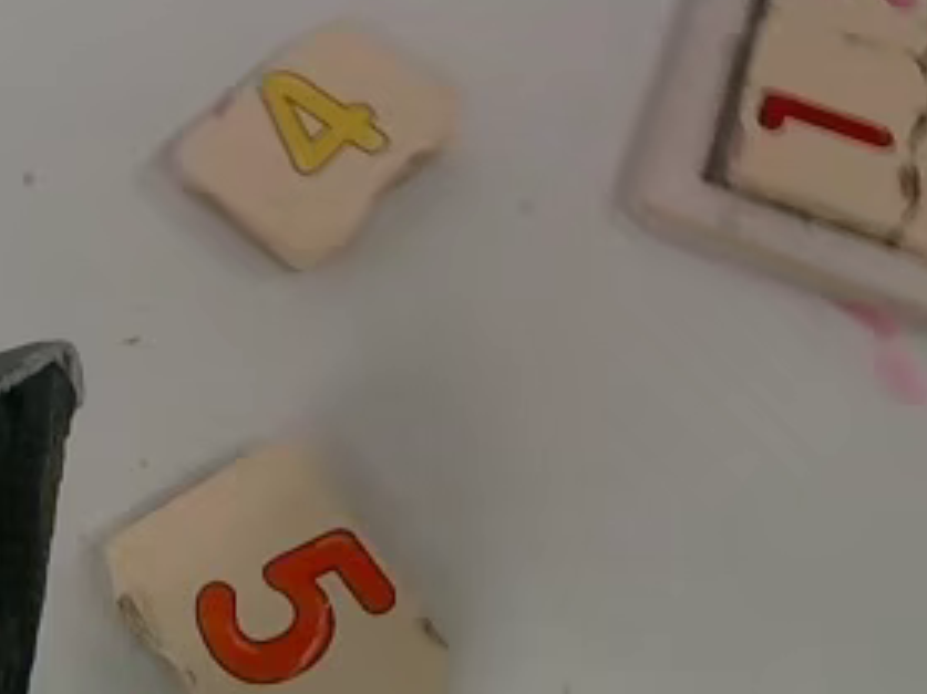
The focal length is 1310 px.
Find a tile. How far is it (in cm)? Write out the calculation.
Pixel: (304, 652)
Opposite edges: (183, 684), (383, 558)
Size in the image = √((383 - 183)² + (684 - 558)²) = 236 px
Real size ≈ 2.6 cm
Depth = focal length × real size / size in the image = 1310 × 2.6 / 236 = 14.4 cm
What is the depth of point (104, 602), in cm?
14.6
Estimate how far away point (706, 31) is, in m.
0.210
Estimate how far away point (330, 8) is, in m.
0.203
